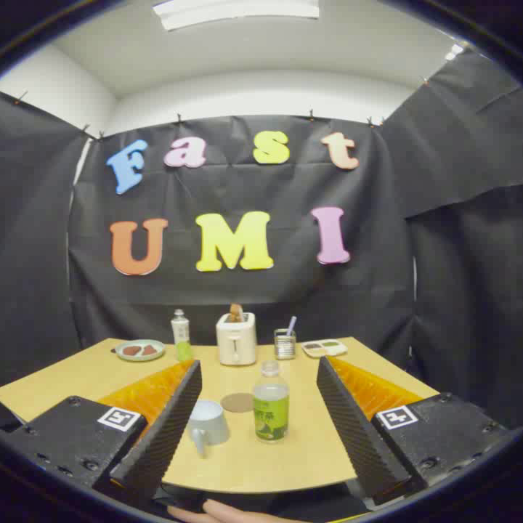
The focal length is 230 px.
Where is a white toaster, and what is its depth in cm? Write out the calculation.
Location: (235, 338)
Opposite edges: (217, 341), (256, 338)
Size in the image = √((256 - 217)² + (341 - 338)²) = 39 px
Real size ≈ 11.7 cm
Distance = focal length · real size / size in the image = 230 · 11.7 / 39 = 69.0 cm
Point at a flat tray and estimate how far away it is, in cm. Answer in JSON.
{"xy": [324, 348], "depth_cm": 75.1}
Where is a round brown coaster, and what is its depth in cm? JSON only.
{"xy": [237, 402], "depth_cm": 42.9}
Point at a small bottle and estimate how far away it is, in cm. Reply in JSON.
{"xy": [181, 331], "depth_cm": 69.9}
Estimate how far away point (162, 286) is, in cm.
96.0
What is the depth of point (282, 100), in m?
1.104
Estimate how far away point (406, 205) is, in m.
0.941
